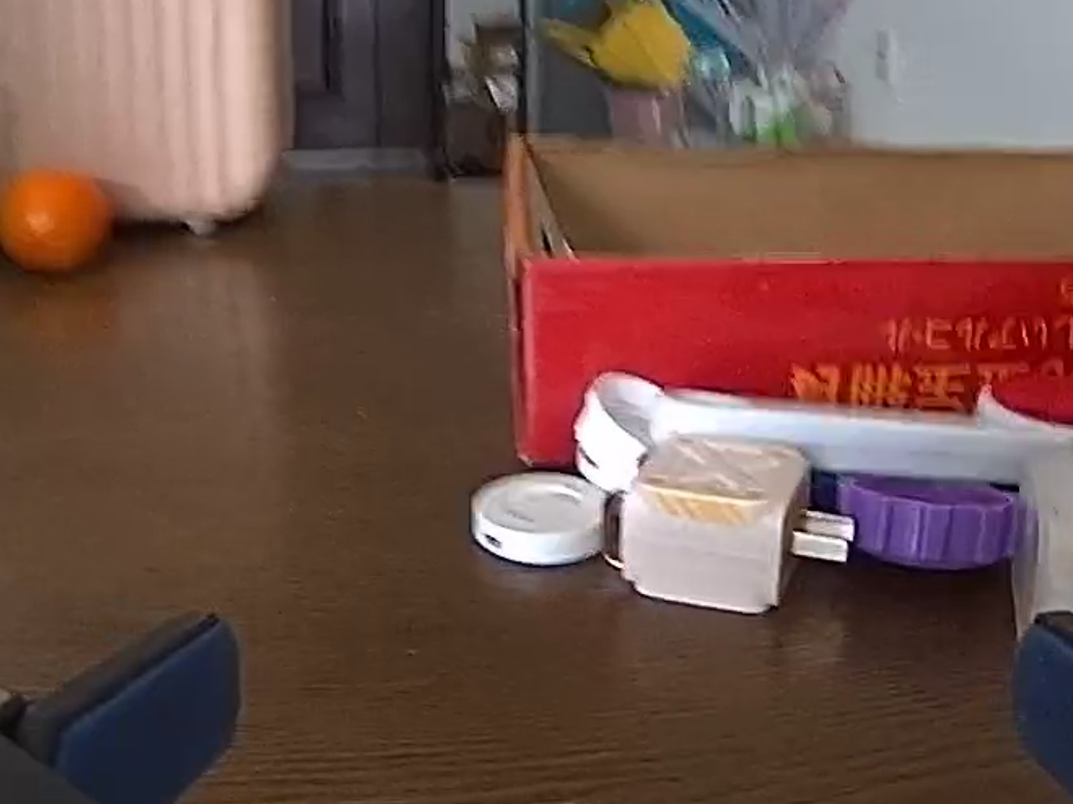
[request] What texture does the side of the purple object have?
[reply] Its side is ridged with vertical grooves.
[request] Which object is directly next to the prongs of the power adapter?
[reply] The purple ridged round object
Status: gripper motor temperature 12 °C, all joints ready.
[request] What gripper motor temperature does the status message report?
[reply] 12 °C
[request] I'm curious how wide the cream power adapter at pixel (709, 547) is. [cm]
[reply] Width-wise, the cream power adapter at pixel (709, 547) comes in at 6.4 cm.
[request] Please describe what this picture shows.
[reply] The picture shows a dark brown wooden surface holding an open red cardboard box, a pale power adapter, a white disc, a purple ridged object and an orange, with gripper fingers visible at the lower edges.
